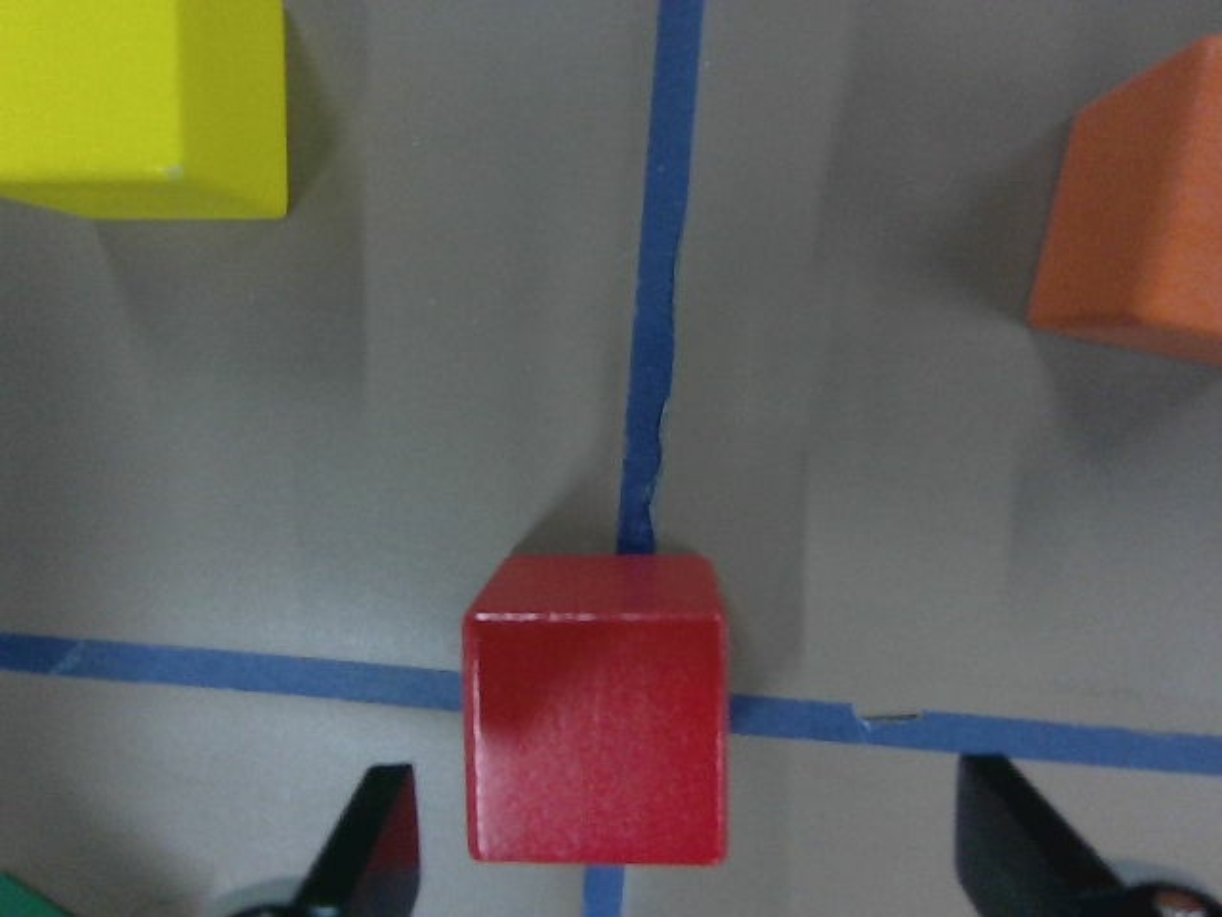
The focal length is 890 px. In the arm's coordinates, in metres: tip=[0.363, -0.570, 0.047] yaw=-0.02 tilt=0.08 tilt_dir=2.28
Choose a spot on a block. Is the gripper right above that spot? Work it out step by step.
Block: pixel (596, 709)
Spot straight below the gripper: (679, 763)
Error right in the image ~ -0.015 m
Error up in the image ~ 0.011 m
Image right, in the arm's axes = (cos(yaw), sin(yaw)) = (cos(-0.02), sin(-0.02)) = (1.000, -0.020)
Image up, in the arm's axes = (-sin(yaw), cos(yaw)) = (0.020, 1.000)
Move = error right * image right + error up * image up = -0.015 * (1.000, -0.020) + 0.011 * (0.020, 1.000) = (-0.015, 0.011) m
Goal = tip + move = (0.363, -0.570) + (-0.015, 0.011) = (0.348, -0.559) m
Distance to move = sqrt((-0.015)**2 + 0.011**2) = 0.019 m
Lined up (within 0.02 m)? 0.019 < 0.02, so yes
